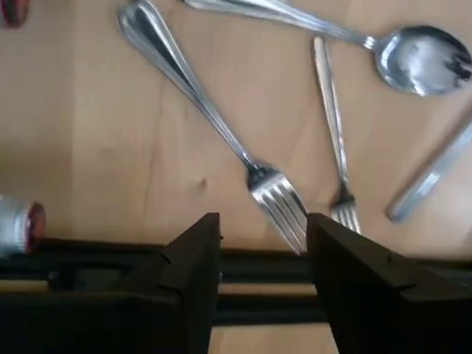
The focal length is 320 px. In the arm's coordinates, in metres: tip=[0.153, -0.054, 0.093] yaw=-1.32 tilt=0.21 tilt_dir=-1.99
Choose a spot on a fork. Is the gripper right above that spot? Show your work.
Fork: at (211, 114)
Going straight down, the gripper lands at: (219, 126)
Gap right in the picture ≈ -0.005 m
Gap up in the picture ≈ 0.009 m
Picture right, in the arm's axes = (cos(yaw), sin(yaw)) = (cos(-1.32), sin(-1.32)) = (0.248, -0.969)
Picture up, in the arm's axes = (-sin(yaw), cos(yaw)) = (0.969, 0.248)
Move = gap right × picture right + gap up × picture up = -0.005 × (0.248, -0.969) + 0.009 × (0.969, 0.248) = (0.007, 0.007) m
Goal = tip + move = (0.153, -0.054) + (0.007, 0.007) = (0.160, -0.047) m
Length of the move = √(0.007² + 0.007²) = 0.010 m
Lined up (within 0.02 m)? 0.010 < 0.02, so yes
